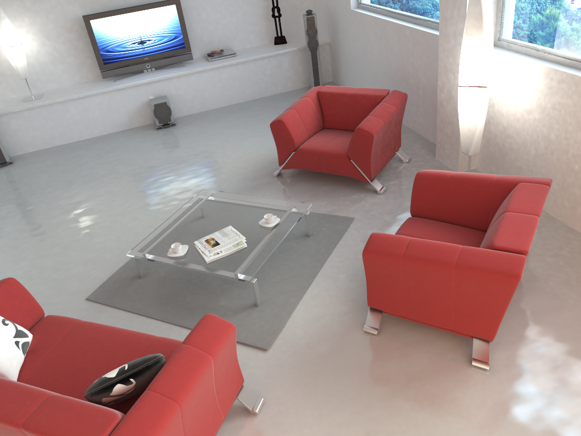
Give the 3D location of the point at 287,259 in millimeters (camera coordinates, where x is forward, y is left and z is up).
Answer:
(4193, 21, -347)

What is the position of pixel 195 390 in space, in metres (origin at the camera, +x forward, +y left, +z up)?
(2.40, 0.45, -0.82)

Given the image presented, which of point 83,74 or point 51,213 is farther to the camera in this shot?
point 83,74

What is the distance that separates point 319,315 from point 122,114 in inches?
200

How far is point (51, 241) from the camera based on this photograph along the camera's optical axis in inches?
195

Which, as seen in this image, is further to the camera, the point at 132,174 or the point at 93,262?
the point at 132,174

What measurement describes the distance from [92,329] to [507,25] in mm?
4059

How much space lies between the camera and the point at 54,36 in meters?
7.12

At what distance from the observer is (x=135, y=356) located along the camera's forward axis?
2935 mm

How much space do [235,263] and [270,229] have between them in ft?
1.59

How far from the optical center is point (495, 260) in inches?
108

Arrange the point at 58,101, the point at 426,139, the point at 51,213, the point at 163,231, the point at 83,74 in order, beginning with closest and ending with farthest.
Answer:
the point at 163,231, the point at 51,213, the point at 426,139, the point at 58,101, the point at 83,74

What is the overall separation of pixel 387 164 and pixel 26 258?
3725 millimetres

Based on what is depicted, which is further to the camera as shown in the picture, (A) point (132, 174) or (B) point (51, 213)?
(A) point (132, 174)

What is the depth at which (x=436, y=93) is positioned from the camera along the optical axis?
17.7 ft

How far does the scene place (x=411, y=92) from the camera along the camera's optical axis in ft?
19.3

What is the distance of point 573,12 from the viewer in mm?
3654

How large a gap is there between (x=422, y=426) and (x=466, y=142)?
2602 mm

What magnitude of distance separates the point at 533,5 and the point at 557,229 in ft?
5.88

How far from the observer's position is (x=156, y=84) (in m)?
7.29

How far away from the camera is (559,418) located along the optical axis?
269 cm

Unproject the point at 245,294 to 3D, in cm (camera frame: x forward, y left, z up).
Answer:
(387, 35, -59)

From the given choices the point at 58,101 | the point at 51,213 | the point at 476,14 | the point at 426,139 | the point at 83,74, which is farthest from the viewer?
the point at 83,74
